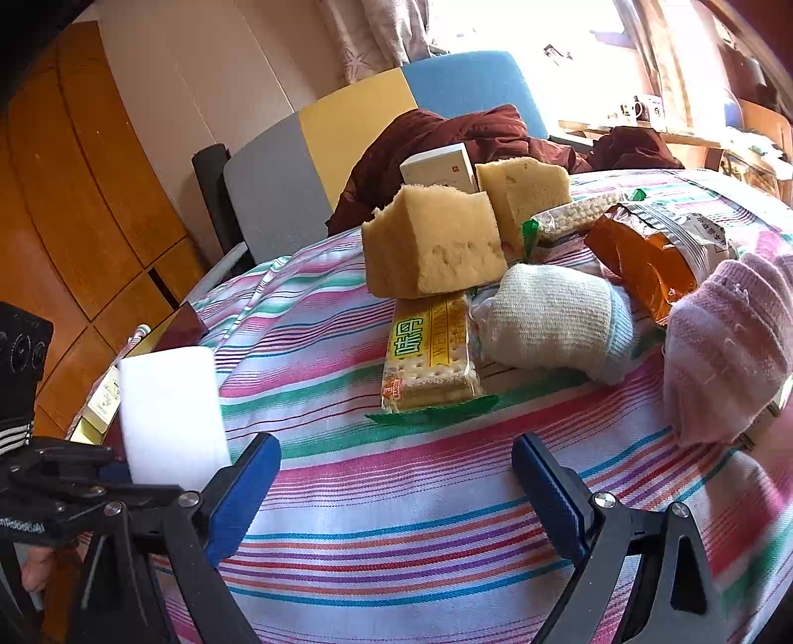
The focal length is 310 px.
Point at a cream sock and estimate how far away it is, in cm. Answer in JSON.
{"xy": [552, 322], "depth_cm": 11.9}
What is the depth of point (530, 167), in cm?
18.5
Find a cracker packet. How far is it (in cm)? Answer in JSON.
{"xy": [428, 354], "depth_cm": 15.3}
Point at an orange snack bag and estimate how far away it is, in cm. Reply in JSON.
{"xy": [645, 260], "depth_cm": 11.3}
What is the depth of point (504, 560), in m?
0.08
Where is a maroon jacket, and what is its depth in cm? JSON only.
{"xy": [487, 130], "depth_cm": 30.9}
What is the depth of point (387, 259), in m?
0.17
